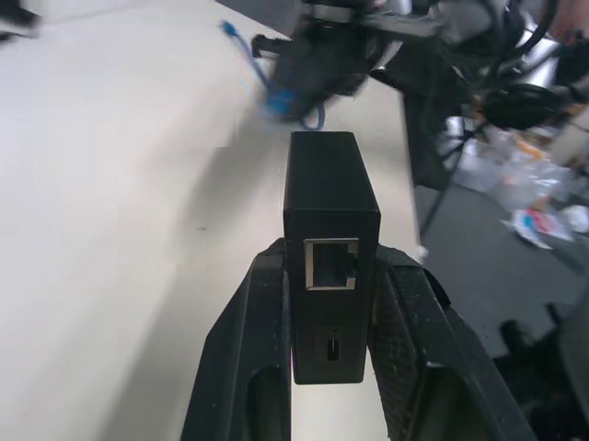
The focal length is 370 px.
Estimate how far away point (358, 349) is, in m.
0.086
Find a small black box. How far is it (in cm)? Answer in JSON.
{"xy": [332, 215], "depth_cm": 7.3}
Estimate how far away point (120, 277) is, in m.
0.181
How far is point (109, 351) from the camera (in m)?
0.155
